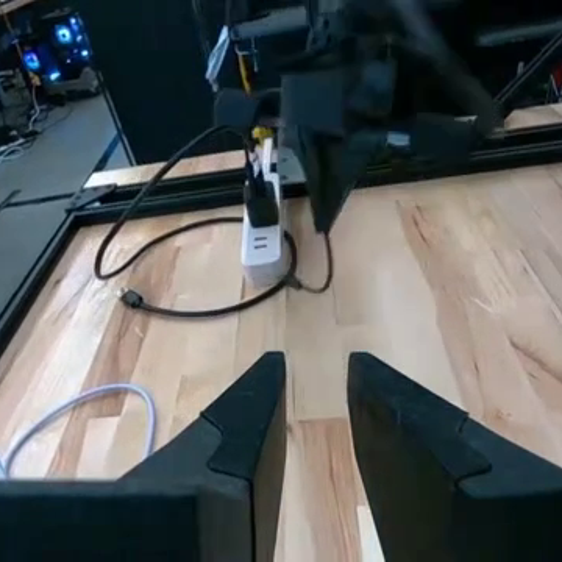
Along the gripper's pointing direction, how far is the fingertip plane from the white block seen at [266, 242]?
42.0 centimetres from the fingertips.
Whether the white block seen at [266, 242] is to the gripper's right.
no
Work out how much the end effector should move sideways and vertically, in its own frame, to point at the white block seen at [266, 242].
It's 1.7 centimetres to the left and 8.4 centimetres down in the gripper's frame.
